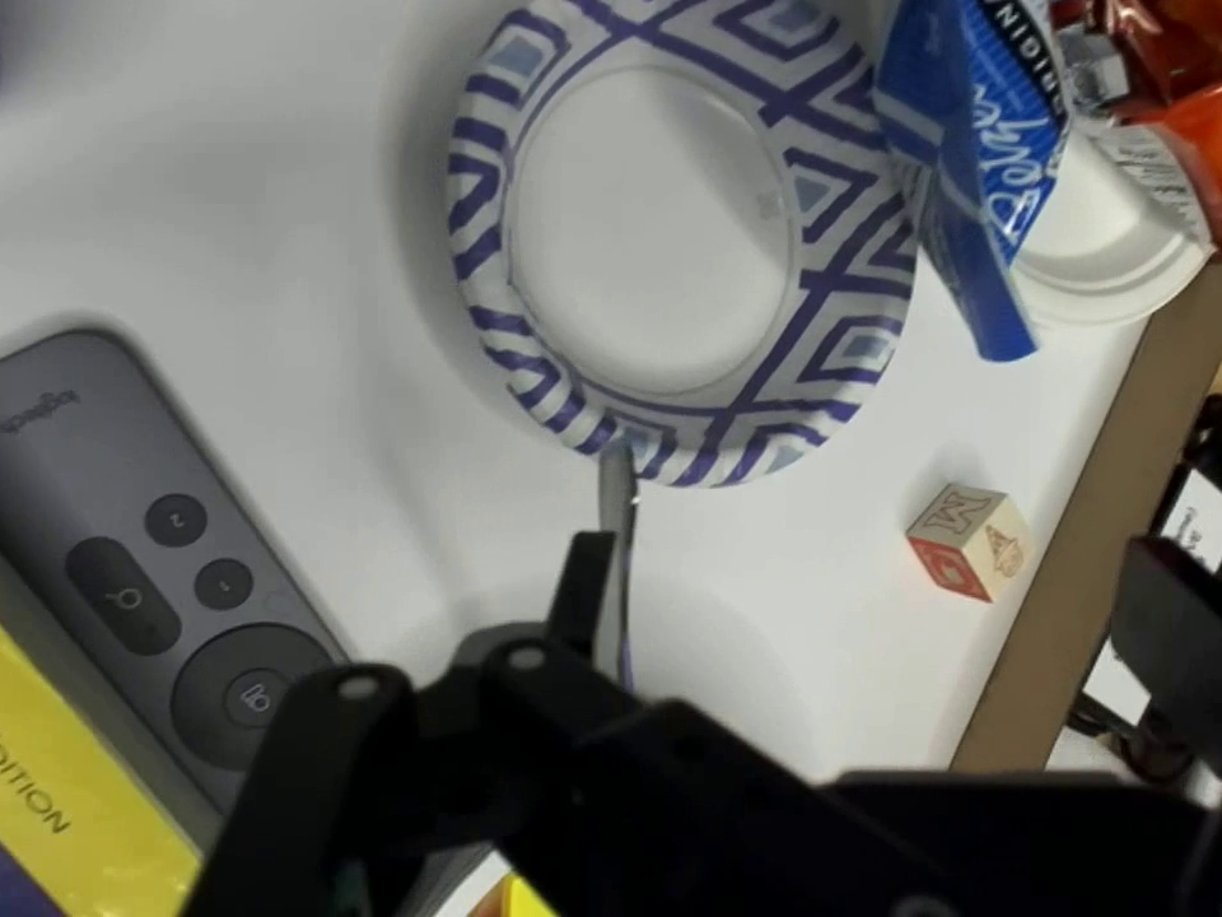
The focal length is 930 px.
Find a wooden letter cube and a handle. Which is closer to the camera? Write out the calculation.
Wooden letter cube: at (971, 540), depth: about 33.2 cm
Handle: at (619, 489), depth: about 18.1 cm
Comparison: 18.1 < 33.2
Closer: handle
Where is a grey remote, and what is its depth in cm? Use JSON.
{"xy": [124, 535], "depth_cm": 22.1}
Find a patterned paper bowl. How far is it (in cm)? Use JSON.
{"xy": [685, 438], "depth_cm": 26.8}
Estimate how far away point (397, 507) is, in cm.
25.9
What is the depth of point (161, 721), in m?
0.229
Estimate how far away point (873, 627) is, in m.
0.352
